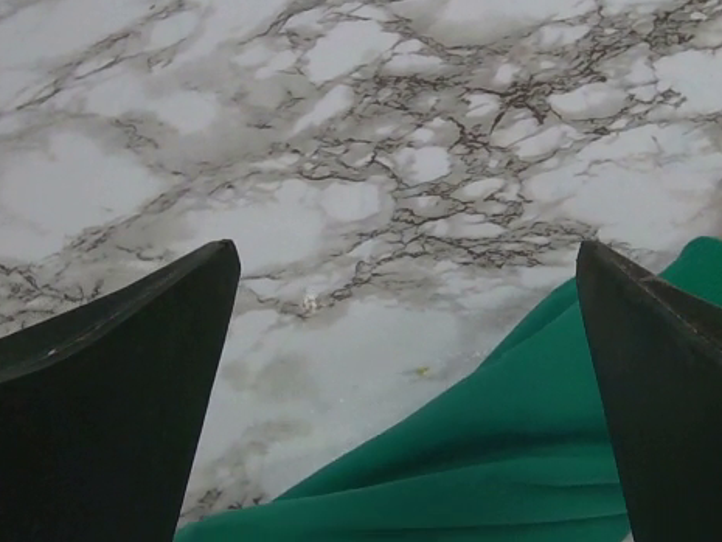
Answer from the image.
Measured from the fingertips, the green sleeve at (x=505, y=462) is 0.09 m away.
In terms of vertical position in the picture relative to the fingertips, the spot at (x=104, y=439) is further down.
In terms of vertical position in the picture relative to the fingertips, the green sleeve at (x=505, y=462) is further down.
